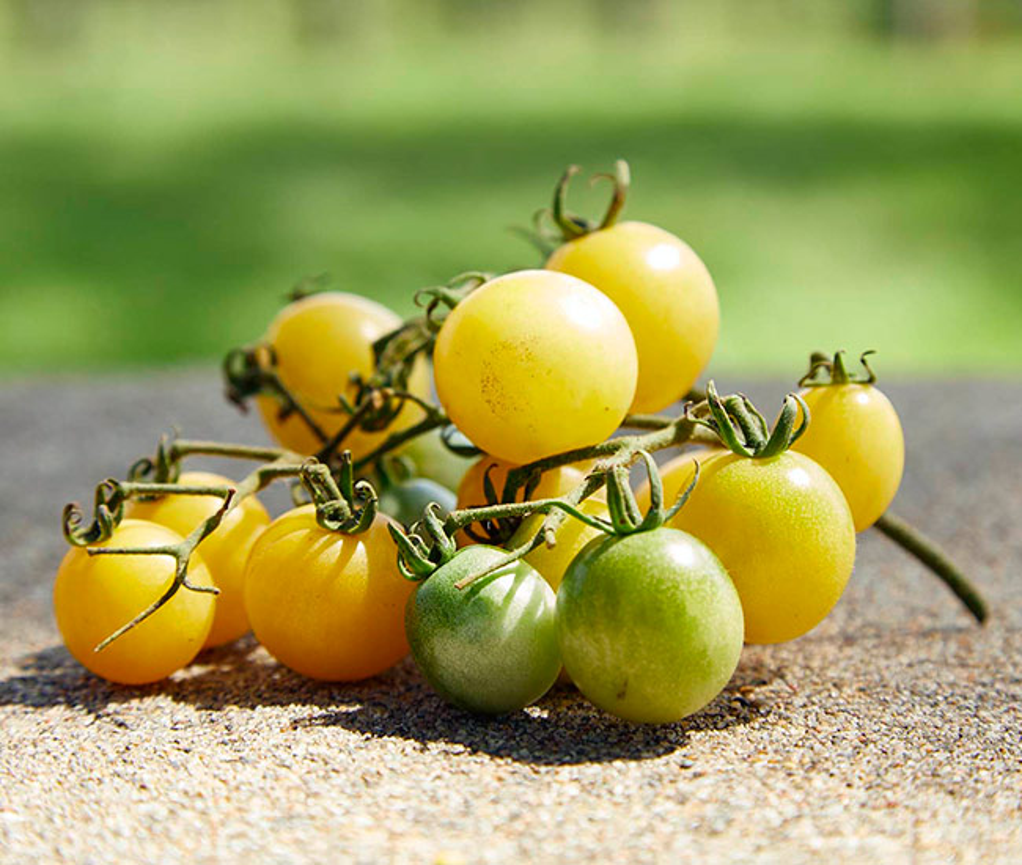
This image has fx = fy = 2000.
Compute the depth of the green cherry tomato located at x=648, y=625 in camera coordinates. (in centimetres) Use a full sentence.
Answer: From the lens, the green cherry tomato located at x=648, y=625 is about 25.5 cm away.
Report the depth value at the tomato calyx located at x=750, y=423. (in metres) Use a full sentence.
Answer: The depth of the tomato calyx located at x=750, y=423 is 0.275 m.
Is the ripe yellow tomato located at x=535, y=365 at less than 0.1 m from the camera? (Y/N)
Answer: N
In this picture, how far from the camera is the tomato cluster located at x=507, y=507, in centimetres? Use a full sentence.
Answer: Relative to the camera, the tomato cluster located at x=507, y=507 sits at a depth of 26.9 cm.
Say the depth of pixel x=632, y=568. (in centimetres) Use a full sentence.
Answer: Relative to the camera, pixel x=632, y=568 sits at a depth of 25.6 cm.
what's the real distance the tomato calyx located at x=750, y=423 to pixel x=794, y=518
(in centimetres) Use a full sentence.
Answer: The real-world distance between the tomato calyx located at x=750, y=423 and pixel x=794, y=518 is approximately 1.4 cm.
